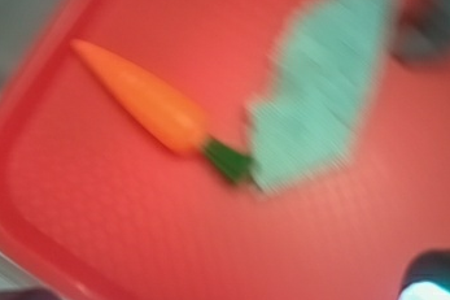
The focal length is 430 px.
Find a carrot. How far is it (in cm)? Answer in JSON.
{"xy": [140, 99], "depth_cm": 23.1}
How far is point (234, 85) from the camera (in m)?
0.247
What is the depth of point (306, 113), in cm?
24.3
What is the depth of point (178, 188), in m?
0.239
